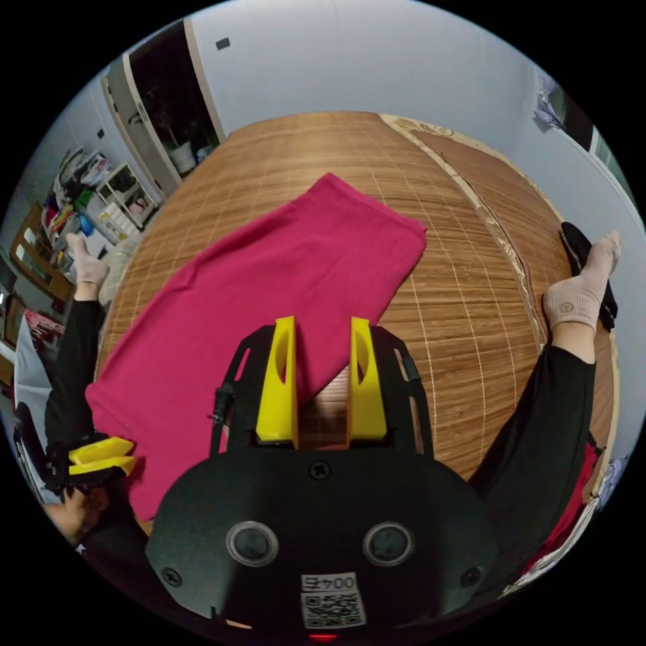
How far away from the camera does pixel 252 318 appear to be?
0.236m

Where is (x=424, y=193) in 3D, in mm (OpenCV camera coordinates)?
(229, -306, 326)

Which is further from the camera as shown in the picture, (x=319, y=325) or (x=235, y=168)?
(x=235, y=168)

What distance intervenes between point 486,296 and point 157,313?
21.43 inches

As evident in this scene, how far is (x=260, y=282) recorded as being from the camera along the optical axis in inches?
9.88

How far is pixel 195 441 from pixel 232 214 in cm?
42.3

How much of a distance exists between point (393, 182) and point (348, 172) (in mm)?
112

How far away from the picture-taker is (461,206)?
31.0 centimetres

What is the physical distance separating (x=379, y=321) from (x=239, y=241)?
0.252 metres

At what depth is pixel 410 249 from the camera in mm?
256

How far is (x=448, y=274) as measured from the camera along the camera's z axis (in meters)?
0.251

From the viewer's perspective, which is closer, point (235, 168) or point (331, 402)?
point (331, 402)

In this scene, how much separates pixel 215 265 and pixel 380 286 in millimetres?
256

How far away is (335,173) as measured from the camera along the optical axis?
368 mm

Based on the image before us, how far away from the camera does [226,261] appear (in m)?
0.266

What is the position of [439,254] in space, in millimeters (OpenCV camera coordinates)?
(193, -124, 265)

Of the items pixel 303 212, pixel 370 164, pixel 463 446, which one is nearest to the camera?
pixel 463 446

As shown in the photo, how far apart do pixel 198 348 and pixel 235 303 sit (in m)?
0.081

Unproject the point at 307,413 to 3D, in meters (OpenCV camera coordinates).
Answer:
(-0.018, 0.094, 0.194)

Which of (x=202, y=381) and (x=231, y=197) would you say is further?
(x=231, y=197)

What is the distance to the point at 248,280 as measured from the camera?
0.251 meters

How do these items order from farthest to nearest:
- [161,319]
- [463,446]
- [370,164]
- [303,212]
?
[370,164] > [303,212] > [161,319] > [463,446]

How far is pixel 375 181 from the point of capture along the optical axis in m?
0.347
